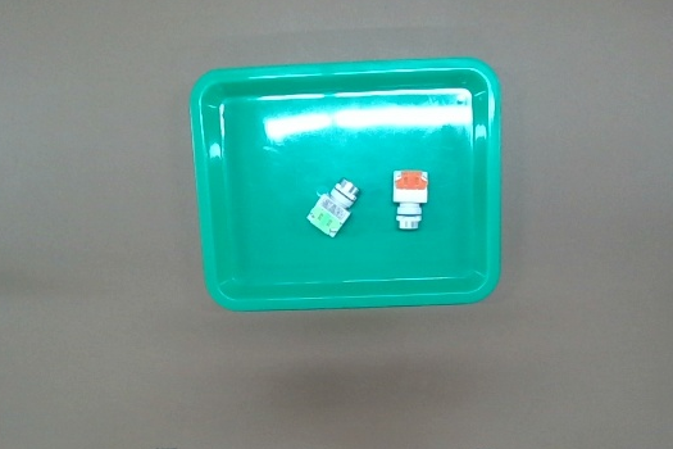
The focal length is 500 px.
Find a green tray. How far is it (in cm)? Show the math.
Pixel: (280, 131)
Edge pixels: (198, 190), (500, 179)
Size in pixels = √((500 − 198)² + (190 − 179)²) = 302 px
Real size ≈ 33.0 cm
Depth = focal length × real size / size in pixels = 500 × 33.0 / 302 = 54.6 cm
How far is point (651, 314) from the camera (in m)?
0.58
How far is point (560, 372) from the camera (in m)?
0.59
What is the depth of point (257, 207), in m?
0.57
